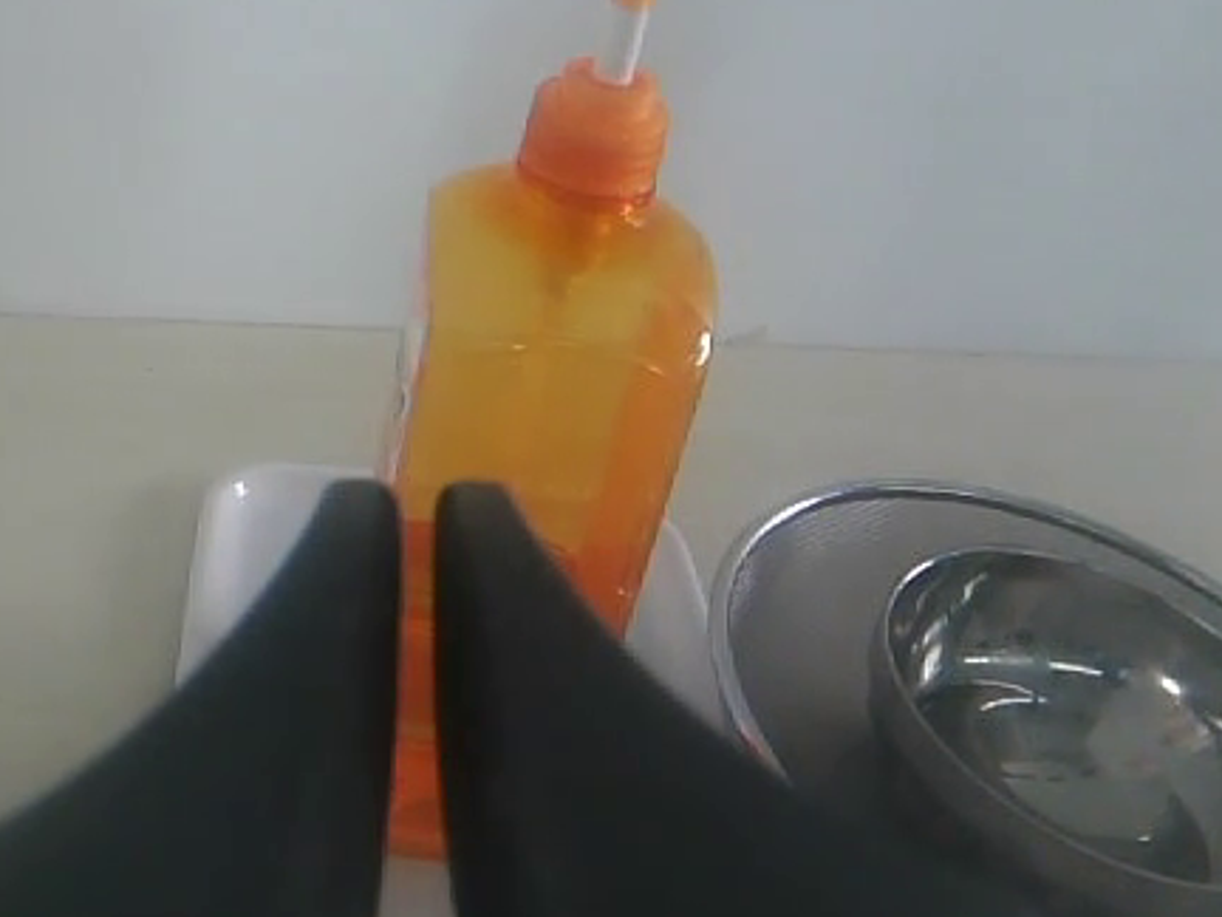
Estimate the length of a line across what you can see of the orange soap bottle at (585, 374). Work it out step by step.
Actual size ≈ 7.4 cm
Opposite edges: (406, 349), (700, 391)
Apparent size = √((700 − 406)² + (391 − 349)²) = 297 px
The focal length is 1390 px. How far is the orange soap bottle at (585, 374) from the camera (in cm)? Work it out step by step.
Depth = focal length × actual size / apparent size = 1390 × 7.4 / 297 = 34.6 cm
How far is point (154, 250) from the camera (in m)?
0.63
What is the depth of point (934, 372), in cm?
74.9
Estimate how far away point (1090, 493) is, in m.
0.67
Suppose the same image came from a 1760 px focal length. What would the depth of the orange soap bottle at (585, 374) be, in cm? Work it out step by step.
Depth = focal length × actual size / apparent size = 1760 × 7.4 / 297 = 43.9 cm
